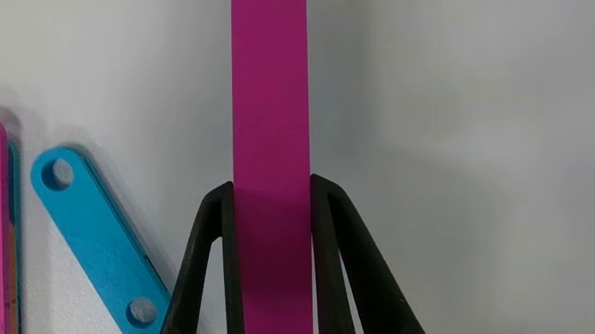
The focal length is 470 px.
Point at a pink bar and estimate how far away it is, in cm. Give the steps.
Pixel: (269, 18)
Edges: (234, 187), (309, 185)
Size in the image = sqrt((309 - 234)**2 + (187 - 185)**2) = 75 px
Physical size ~ 1.9 cm
Distance from the camera = focal length * physical size / size in the image = 470 * 1.9 / 75 = 11.9 cm
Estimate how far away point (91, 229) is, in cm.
14.6
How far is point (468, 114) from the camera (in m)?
0.146
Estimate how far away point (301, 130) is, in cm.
12.1
